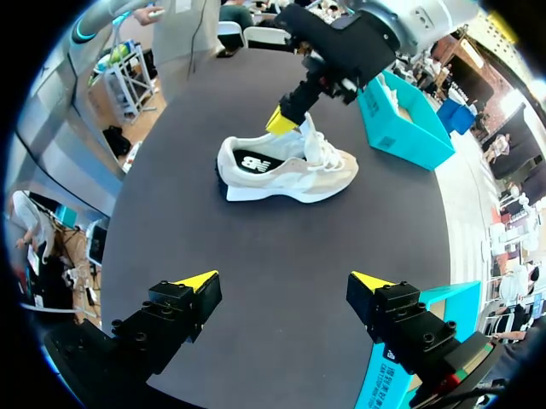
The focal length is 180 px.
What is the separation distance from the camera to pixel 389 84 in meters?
0.524

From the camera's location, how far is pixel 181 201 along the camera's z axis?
1.076 ft

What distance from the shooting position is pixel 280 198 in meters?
0.364

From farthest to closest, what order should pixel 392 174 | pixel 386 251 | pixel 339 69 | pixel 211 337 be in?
pixel 392 174 > pixel 386 251 > pixel 211 337 > pixel 339 69

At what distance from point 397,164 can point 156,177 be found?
0.661 metres

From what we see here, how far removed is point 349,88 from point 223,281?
339 mm

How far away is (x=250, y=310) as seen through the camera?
0.282 m

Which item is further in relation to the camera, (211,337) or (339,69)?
(211,337)

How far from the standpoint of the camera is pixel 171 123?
391 mm

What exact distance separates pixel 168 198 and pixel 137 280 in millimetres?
193

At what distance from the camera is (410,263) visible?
35.9 cm

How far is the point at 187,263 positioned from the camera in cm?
29.0

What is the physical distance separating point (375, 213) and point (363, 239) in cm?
7.5

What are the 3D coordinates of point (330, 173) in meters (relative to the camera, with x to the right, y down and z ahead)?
(0.086, -0.069, 0.328)

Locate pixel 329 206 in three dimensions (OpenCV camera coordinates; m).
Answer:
(0.095, -0.007, 0.374)

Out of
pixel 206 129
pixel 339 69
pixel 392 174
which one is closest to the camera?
pixel 339 69

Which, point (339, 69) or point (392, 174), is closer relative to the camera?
point (339, 69)

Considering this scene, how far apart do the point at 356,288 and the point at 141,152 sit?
535 millimetres

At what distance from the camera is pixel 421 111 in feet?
1.684

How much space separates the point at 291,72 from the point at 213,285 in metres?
0.743

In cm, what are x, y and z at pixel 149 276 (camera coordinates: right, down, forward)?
(-26.9, 13.3, 26.4)

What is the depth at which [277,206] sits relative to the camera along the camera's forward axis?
0.357 meters

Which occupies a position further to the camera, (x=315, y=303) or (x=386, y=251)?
(x=386, y=251)
